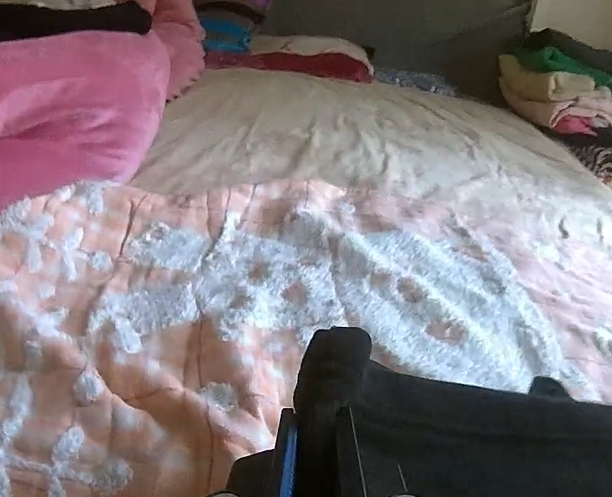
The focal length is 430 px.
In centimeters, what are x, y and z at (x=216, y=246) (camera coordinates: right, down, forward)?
(-7.4, -0.3, 35.3)

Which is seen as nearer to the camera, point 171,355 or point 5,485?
point 5,485

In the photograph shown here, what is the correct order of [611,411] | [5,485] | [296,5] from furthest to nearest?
[296,5]
[611,411]
[5,485]

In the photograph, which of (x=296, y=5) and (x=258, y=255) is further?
(x=296, y=5)

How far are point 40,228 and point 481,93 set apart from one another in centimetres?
181.9

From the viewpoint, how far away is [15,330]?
8.45 inches

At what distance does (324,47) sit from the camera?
4.867 ft

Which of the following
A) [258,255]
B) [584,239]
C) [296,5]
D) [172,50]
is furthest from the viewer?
[296,5]

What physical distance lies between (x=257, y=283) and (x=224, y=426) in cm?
14.2

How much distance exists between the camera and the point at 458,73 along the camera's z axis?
5.458 feet

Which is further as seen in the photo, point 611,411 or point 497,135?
point 497,135

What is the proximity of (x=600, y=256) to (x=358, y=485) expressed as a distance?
0.58m

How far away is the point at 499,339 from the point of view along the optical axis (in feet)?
0.96

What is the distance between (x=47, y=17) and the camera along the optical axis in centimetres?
48.4

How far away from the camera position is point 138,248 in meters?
0.34

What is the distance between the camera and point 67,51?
41.0cm

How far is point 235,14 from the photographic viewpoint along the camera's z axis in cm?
141.2

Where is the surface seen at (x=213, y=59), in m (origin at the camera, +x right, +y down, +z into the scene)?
(-0.320, -0.677, 1.387)

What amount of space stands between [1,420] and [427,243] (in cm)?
37.6

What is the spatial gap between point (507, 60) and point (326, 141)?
1.38m

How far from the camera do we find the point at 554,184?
758mm

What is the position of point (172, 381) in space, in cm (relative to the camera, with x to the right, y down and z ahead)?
(-7.1, 6.8, 21.0)

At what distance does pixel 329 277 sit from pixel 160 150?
1.240ft
